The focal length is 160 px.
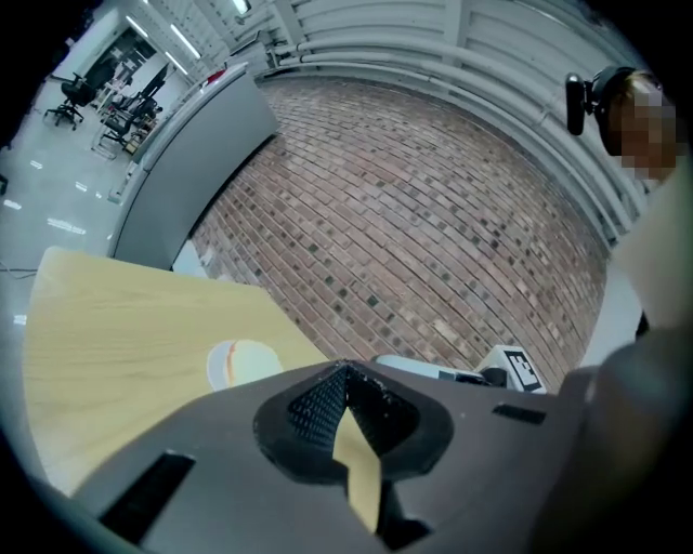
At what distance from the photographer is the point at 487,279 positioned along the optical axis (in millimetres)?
612

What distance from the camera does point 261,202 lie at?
3.047ft

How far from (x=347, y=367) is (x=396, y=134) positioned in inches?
48.90

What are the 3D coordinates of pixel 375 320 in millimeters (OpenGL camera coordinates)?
(122, -188, -693)

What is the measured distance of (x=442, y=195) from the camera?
70.6cm

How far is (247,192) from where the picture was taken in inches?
38.64

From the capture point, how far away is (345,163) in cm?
84.2

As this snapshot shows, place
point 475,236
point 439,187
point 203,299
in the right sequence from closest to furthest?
point 203,299 < point 475,236 < point 439,187

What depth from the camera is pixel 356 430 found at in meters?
0.30

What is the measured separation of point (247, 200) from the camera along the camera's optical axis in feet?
3.17

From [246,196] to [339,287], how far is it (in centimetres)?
94.6

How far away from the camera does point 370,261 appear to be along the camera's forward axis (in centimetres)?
73.3

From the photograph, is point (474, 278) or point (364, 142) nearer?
point (474, 278)

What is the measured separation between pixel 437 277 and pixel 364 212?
1.518ft

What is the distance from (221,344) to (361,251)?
63.2 cm

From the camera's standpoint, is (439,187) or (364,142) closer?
(439,187)

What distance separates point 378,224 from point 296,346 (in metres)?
0.62

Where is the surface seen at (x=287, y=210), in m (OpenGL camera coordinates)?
(-0.344, 0.391, -0.872)

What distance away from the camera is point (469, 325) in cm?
60.6

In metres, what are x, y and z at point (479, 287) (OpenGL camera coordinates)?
(0.593, -0.042, -0.618)

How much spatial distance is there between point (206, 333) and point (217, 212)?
1.25 meters

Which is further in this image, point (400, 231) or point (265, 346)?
point (400, 231)

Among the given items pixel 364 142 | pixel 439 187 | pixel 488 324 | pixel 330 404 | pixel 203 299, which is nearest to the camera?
pixel 330 404
